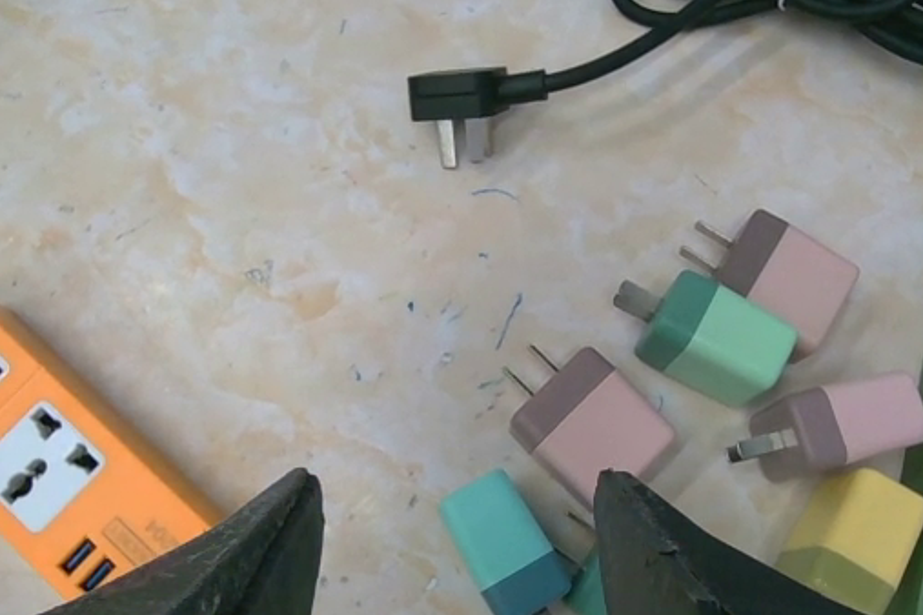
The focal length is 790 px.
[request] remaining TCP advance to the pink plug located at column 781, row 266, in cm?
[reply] 13.4 cm in the pointing direction.
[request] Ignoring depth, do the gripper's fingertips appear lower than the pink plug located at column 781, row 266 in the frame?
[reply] Yes.
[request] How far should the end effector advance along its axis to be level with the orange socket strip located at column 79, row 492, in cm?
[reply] I'd say 6.1 cm.
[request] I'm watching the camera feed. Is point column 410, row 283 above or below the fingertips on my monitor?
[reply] In the camera image, point column 410, row 283 is above the fingertips.
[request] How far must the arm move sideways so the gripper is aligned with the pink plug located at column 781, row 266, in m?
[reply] Estimate: 0.112 m to the right.
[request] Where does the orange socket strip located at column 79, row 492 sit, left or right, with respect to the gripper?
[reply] Should be left.
